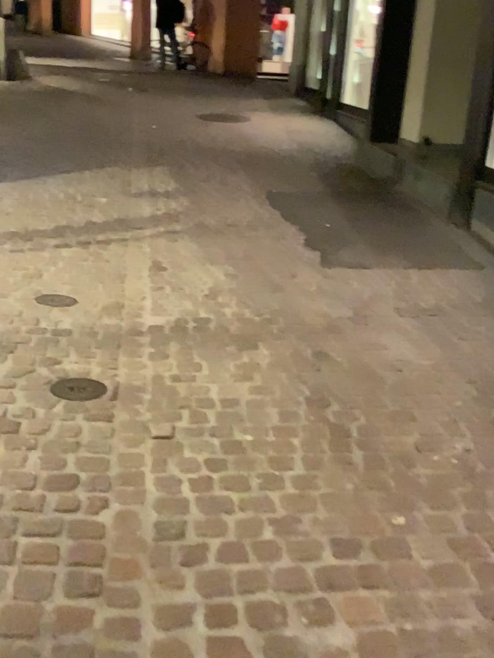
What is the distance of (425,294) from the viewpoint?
164 inches

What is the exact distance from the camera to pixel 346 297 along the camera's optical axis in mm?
4071

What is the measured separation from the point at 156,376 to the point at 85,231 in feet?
6.79

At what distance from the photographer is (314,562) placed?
212 cm

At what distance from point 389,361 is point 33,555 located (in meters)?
1.76

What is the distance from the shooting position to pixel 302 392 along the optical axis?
10.1 feet

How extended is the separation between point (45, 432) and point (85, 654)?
1.00 m

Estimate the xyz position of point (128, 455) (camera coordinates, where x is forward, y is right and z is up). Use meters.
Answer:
(2.59, -0.37, -0.40)

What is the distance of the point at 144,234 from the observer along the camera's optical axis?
4960 mm

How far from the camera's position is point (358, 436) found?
2.77 metres

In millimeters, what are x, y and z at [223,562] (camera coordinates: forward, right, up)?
(2106, -60, -594)

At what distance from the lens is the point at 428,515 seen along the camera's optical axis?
234cm

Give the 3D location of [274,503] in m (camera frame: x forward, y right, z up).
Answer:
(2.38, 0.08, -0.50)

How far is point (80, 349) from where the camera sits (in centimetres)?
331

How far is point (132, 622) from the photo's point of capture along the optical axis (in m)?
1.89
